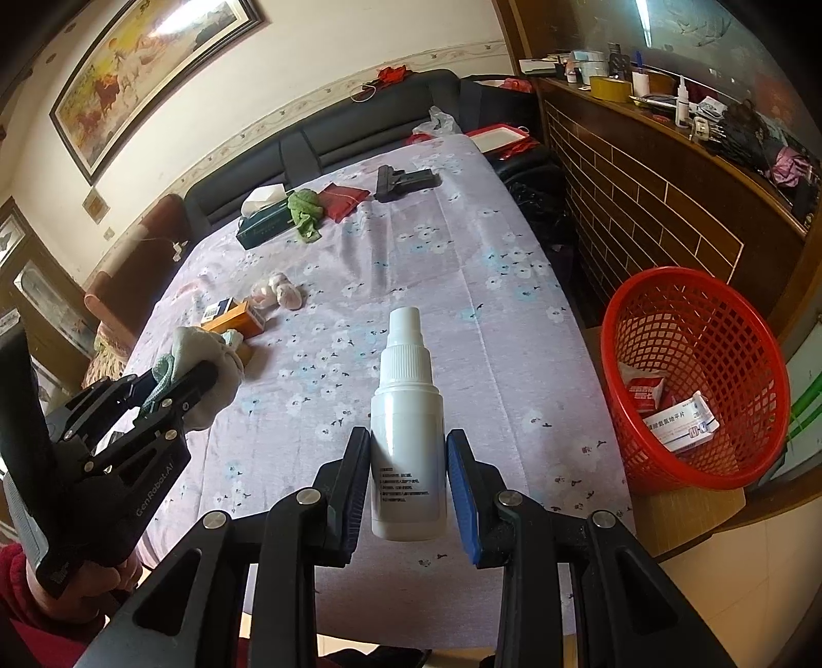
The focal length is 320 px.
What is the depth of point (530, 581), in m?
0.046
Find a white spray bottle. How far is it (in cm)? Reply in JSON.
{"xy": [409, 437], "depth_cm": 10.7}
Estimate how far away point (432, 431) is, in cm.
11.0
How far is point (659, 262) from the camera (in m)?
0.510
